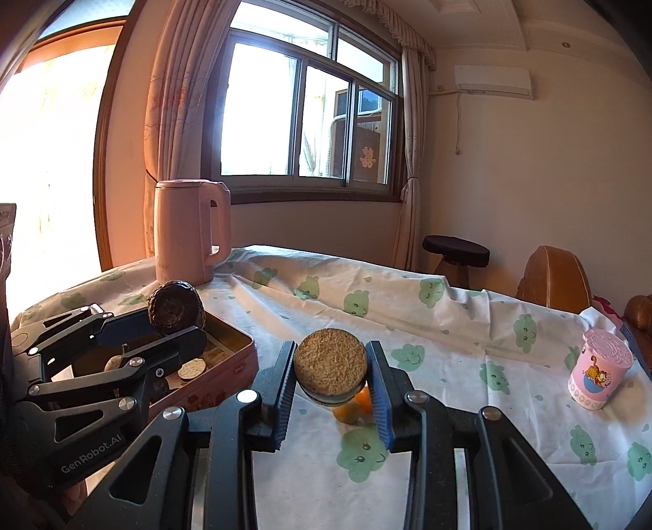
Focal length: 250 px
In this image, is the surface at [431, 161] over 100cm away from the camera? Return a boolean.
True
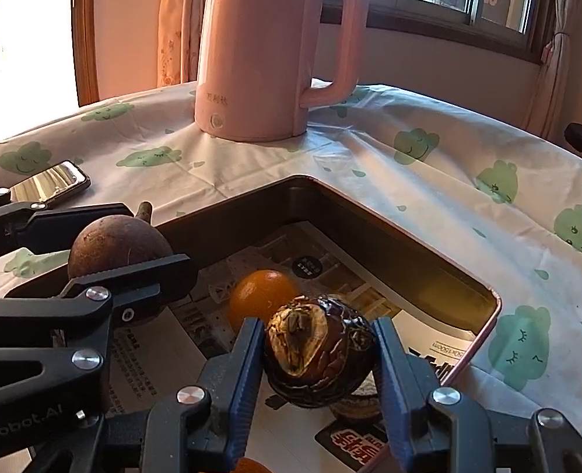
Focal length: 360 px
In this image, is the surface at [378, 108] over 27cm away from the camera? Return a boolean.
True
